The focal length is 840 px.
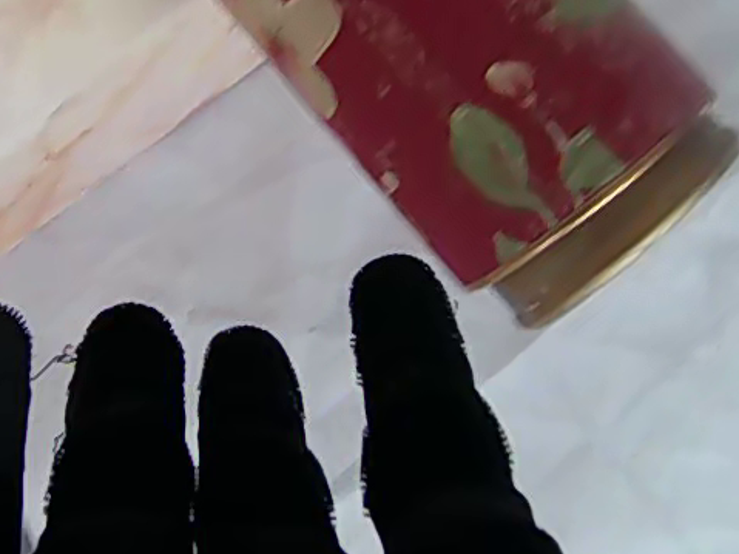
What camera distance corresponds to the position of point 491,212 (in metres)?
0.25

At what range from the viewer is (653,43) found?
251mm

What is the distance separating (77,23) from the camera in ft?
1.00

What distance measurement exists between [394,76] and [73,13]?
0.443 feet

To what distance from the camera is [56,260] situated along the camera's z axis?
48.1cm

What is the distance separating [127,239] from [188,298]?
0.05 m

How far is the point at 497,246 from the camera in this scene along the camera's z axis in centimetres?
25.0

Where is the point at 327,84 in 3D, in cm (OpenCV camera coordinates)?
(-1.3, -5.9, 25.5)

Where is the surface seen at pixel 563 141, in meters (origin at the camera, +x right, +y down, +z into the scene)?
(0.051, -0.038, 0.238)

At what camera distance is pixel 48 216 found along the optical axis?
47.6 cm

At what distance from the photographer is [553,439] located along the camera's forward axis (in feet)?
1.62

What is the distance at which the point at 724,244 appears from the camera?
55.6 centimetres

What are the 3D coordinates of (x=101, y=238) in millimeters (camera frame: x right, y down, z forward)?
(-161, -23, 490)

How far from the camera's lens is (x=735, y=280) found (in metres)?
0.55

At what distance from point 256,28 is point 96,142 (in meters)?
0.20

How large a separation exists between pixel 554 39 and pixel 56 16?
175 mm

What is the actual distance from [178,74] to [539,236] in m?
0.26

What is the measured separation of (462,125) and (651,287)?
0.33m
